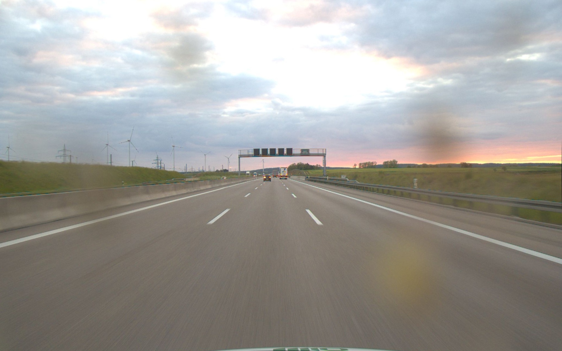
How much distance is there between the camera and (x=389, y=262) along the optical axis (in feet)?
27.5

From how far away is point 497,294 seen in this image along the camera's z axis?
6132 mm

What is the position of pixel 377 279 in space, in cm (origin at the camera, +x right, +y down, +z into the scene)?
(136, 151, 700)

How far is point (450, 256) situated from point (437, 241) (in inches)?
86.0

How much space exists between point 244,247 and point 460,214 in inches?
471

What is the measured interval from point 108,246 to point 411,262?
610cm

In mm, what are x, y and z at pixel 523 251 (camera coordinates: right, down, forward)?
(4903, 1546, 9755)

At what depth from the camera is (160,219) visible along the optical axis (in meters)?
15.8

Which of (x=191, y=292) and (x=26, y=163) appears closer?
(x=191, y=292)

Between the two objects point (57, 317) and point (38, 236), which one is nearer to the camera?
point (57, 317)

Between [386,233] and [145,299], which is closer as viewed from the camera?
[145,299]

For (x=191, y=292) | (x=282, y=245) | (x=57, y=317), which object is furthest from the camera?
(x=282, y=245)

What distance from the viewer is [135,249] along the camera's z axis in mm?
9564

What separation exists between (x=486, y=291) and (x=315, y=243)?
479 centimetres

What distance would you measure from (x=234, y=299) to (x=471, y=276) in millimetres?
3783

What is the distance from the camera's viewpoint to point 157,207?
21.1m

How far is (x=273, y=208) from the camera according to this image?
2101 centimetres

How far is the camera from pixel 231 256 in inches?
343

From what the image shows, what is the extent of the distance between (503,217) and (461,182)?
13.0 m

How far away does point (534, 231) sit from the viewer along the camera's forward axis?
1326 centimetres

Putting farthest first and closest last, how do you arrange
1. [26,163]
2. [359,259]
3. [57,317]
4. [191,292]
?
[26,163]
[359,259]
[191,292]
[57,317]

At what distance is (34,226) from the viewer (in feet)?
43.4

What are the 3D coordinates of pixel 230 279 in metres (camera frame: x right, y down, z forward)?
(-0.81, 1.49, 6.93)
